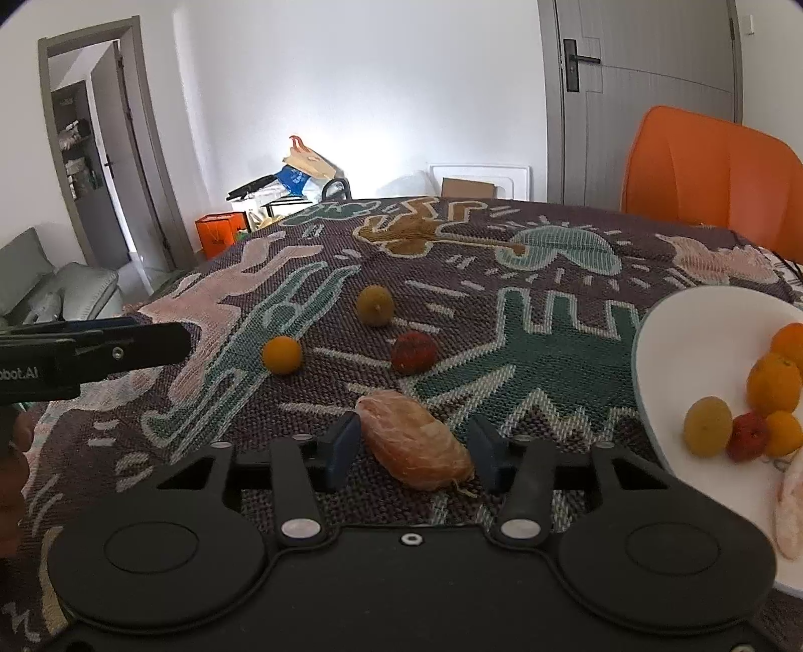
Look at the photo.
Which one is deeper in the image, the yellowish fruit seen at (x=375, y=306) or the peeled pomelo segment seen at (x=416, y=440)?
The yellowish fruit
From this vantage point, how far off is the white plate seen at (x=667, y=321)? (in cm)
16.9 cm
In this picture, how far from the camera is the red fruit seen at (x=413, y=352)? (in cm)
20.7 cm
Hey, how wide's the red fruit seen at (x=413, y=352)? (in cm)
2.8 cm
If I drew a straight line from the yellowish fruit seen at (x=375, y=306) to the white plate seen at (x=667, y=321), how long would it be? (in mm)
180 mm
